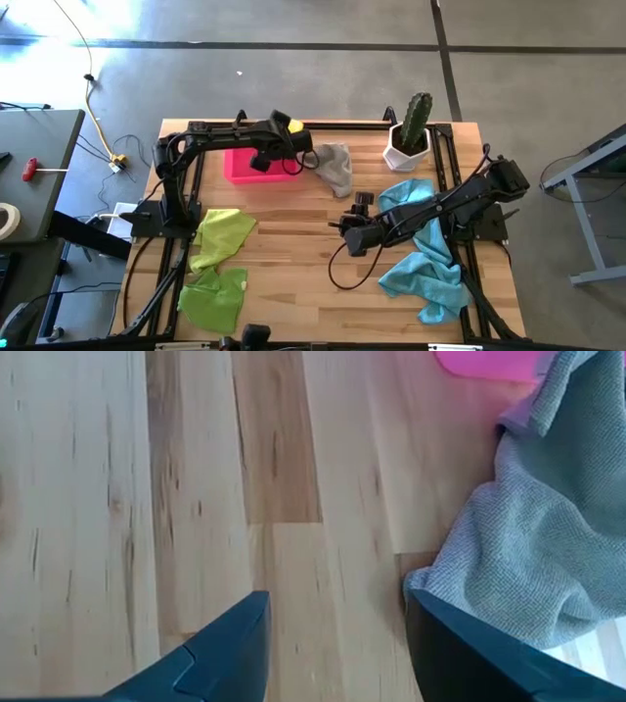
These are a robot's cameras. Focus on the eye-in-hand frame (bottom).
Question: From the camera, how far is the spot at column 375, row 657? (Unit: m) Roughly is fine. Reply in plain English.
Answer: I'd estimate 0.23 m.

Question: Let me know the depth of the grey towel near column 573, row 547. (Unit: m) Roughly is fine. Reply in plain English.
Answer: Maybe 0.28 m.

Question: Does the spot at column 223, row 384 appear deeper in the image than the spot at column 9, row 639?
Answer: yes

